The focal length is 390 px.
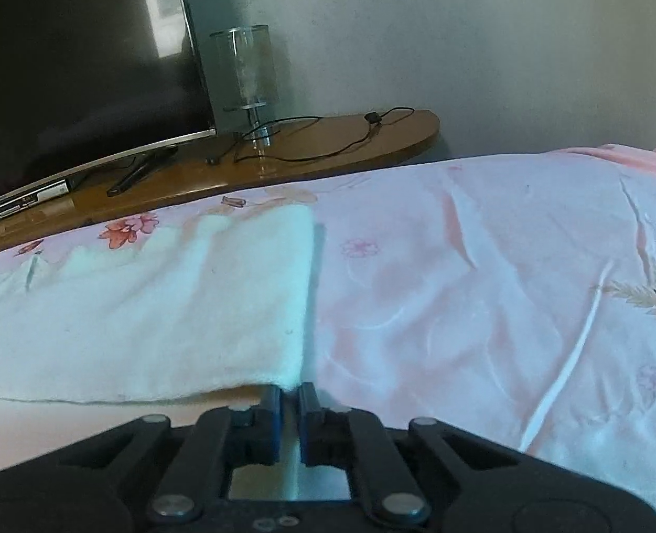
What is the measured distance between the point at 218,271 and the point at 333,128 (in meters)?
0.723

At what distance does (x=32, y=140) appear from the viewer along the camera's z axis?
2.261ft

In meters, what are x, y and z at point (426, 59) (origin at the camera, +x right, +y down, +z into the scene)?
(0.271, -0.560, 0.926)

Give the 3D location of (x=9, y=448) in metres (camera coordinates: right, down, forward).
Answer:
(-0.161, 0.089, 0.133)

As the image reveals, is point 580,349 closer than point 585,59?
Yes

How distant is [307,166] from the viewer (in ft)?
2.235

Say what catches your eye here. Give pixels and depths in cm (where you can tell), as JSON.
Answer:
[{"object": "pink floral bedsheet", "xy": [483, 286], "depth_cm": 21.2}, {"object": "clear glass lamp", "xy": [250, 76]}]

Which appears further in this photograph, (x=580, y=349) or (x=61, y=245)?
(x=61, y=245)

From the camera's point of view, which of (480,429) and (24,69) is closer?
(480,429)

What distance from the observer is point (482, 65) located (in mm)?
934

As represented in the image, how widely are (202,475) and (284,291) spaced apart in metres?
0.155

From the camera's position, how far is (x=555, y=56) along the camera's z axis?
90.8cm

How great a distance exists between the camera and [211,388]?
0.150 meters

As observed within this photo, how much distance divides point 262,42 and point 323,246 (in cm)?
75.8

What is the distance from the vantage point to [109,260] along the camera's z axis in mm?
281

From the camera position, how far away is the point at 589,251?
23.2cm

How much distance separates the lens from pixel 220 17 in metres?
0.825

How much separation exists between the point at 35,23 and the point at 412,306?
0.935 metres
